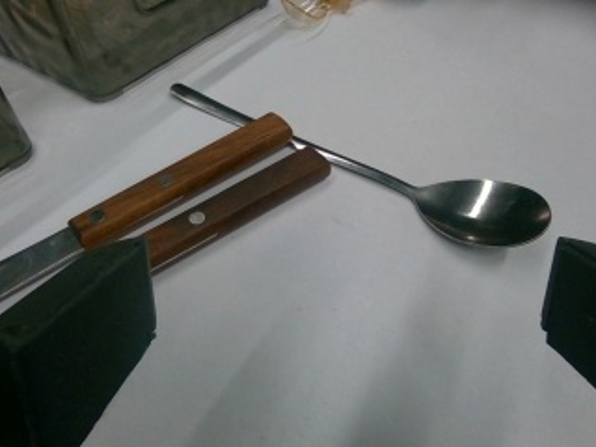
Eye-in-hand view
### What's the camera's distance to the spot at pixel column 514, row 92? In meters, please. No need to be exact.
About 0.23 metres.

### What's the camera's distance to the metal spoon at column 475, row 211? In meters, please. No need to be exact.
About 0.16 metres.

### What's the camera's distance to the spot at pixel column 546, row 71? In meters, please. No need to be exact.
About 0.25 metres.

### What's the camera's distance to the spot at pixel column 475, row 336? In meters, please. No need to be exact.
About 0.14 metres.

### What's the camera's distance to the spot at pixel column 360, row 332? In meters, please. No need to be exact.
About 0.14 metres.

